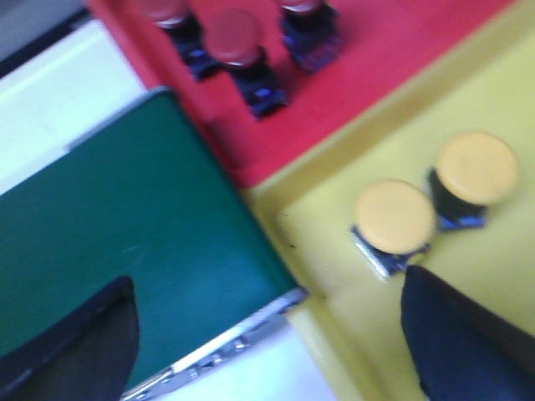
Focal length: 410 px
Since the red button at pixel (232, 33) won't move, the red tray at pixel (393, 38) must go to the left in the image to meet it.
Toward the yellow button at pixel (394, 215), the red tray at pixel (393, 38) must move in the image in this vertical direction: down.
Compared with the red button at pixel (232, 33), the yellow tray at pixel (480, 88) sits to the right in the photo.
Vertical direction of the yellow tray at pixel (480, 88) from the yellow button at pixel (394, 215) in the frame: up
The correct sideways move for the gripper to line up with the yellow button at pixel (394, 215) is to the right.
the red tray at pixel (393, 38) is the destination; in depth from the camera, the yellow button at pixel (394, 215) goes farther
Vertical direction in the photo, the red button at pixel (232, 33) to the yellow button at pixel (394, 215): down.
